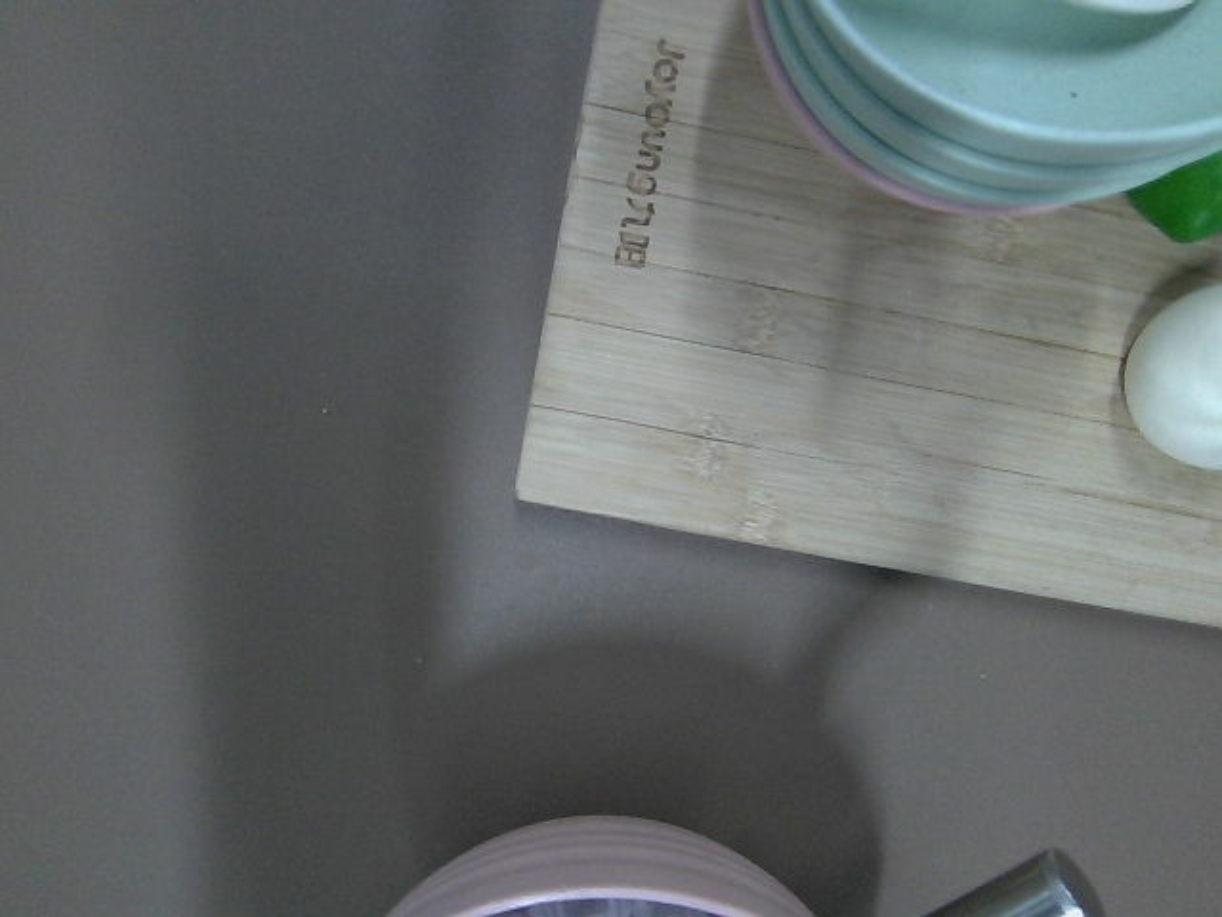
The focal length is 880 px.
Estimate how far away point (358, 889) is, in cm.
34.2
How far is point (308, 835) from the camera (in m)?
0.34
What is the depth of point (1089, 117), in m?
0.22
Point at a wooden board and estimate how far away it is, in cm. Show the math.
Location: (833, 371)
Endpoints: (561, 238), (1128, 341)
Size in pixels = √((1128 − 561)² + (341 − 238)²) = 576 px
Actual size ≈ 19.4 cm
Depth = focal length × actual size / size in pixels = 880 × 19.4 / 576 = 29.6 cm
